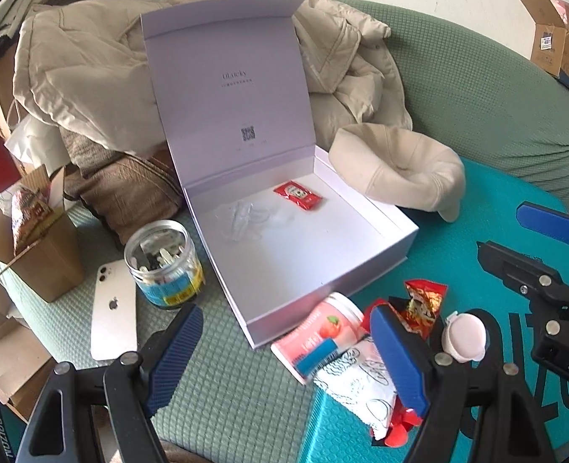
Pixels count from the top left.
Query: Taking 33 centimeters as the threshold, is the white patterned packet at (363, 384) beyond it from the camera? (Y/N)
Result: N.
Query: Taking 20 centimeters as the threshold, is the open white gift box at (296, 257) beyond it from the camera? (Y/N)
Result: Y.
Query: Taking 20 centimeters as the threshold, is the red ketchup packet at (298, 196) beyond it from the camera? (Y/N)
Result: Y.
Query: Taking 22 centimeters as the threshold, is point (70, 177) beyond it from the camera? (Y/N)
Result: Y.
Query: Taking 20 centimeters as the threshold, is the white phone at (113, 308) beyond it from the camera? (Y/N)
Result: Y.
